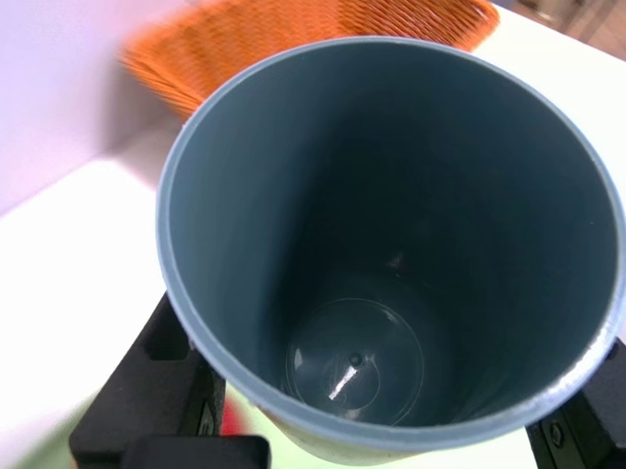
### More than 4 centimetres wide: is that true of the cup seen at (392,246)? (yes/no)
Yes.

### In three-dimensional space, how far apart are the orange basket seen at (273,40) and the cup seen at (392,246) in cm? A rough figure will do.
34 centimetres

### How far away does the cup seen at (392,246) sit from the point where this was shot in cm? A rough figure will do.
Estimated at 15 centimetres.

